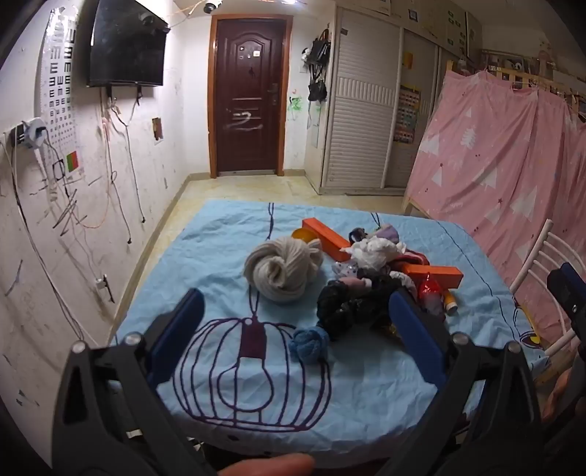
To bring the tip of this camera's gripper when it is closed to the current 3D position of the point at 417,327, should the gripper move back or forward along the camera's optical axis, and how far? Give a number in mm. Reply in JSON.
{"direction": "back", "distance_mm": 53}

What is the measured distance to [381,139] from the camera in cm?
210.7

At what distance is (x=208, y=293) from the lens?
9.47 inches

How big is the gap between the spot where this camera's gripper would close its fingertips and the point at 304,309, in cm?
11.9

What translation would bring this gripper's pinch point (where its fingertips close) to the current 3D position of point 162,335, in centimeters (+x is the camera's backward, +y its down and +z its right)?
(6.2, 0.5, -5.1)

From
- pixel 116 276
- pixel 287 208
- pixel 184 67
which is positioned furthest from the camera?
pixel 184 67

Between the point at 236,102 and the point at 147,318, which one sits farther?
the point at 236,102

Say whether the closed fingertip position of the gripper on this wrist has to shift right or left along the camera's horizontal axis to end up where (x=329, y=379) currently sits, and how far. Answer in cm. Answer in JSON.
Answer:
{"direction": "right", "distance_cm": 2.9}

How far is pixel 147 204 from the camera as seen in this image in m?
1.331

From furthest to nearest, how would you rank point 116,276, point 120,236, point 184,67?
1. point 184,67
2. point 120,236
3. point 116,276

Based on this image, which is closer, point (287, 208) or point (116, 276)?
point (287, 208)

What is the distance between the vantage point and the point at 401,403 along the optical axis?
0.459 ft

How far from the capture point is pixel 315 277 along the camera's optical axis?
11.11 inches

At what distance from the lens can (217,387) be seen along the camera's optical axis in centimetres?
15.0

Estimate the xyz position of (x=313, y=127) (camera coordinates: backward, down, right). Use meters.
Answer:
(-2.224, -1.108, 0.184)

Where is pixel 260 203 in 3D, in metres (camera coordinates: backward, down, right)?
(-0.439, -0.055, -0.070)

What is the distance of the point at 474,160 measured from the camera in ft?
3.867

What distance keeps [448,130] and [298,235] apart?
179.0 cm

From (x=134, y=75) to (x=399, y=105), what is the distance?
7.774ft

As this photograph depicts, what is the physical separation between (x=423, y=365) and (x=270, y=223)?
0.336 meters

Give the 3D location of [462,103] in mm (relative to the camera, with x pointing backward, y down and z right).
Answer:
(-1183, -997, 1295)

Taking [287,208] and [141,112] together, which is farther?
[141,112]

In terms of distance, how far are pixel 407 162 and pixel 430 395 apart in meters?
2.696

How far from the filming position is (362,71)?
1.673m

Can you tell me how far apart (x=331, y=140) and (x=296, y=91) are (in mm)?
797

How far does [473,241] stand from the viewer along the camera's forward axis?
386 mm

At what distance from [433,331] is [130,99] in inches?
62.27
